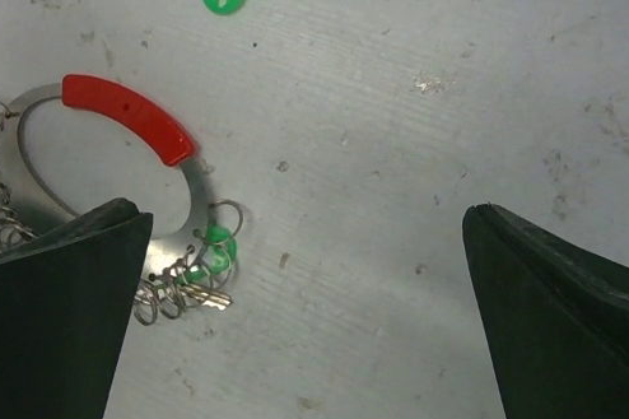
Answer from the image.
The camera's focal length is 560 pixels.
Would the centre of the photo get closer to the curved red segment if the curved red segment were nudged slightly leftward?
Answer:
No.
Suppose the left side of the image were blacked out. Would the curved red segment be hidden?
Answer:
Yes.
